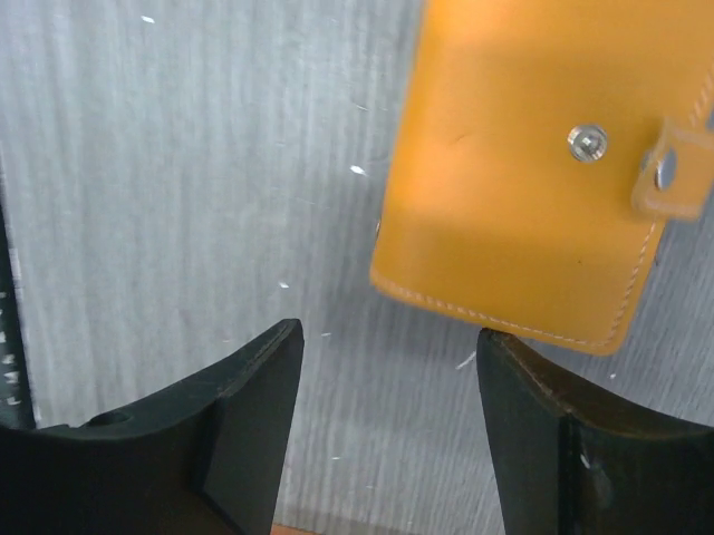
Operator: How much farther than the surface at x=694, y=156 is the surface at x=473, y=343 from the camera in mm? Tell me briefly.
Robot: The surface at x=473, y=343 is farther by 61 millimeters.
Operator: At what distance from the camera does the surface at x=105, y=155 appear in mm? Tell me briefly.
Robot: It's 171 millimeters away.
Operator: In this picture, how far from the camera is the surface at x=315, y=181 in mm? Tell me briefly.
Robot: The depth is 159 millimeters.
Operator: Along the viewing direction, how far away is the surface at x=412, y=215 in mm? Tell me briefly.
Robot: 126 millimeters, roughly.
Operator: Straight-line distance, the surface at x=191, y=358 to the surface at x=337, y=476 in mm? Tell me briefly.
Robot: 76 millimeters
Operator: So how far away from us is the surface at x=337, y=476 in this picture in mm? Tell me briefly.
Robot: The surface at x=337, y=476 sits about 199 millimeters away.
Operator: Estimate the true distance between the surface at x=105, y=155 and the surface at x=412, y=215. Report lengths in mm. Tell me briefly.
Robot: About 112 millimeters apart.
